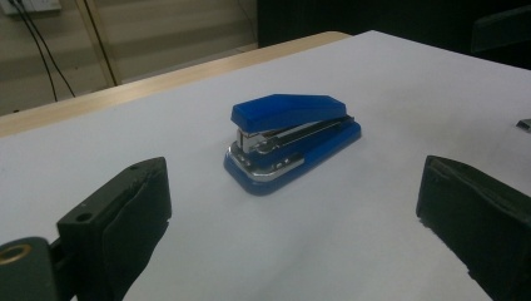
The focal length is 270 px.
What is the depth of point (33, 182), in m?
0.218
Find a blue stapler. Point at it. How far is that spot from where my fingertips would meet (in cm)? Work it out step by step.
Where the fingertips would meet: at (288, 168), depth ≈ 11.4 cm
Blue stapler: at (297, 128), depth ≈ 22.9 cm
Ahead = object depth - fingertip depth = 22.9 - 11.4 = 11.5 cm
Right of the fingertips ≈ 1.7 cm
Down from the fingertips ≈ -2.6 cm
Straight-line distance = √(ahead² + right² + down²) = √(11.5² + 1.7² + (-2.6)²) = 11.9 cm
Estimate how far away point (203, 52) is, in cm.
155.2
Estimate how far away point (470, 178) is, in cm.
6.7
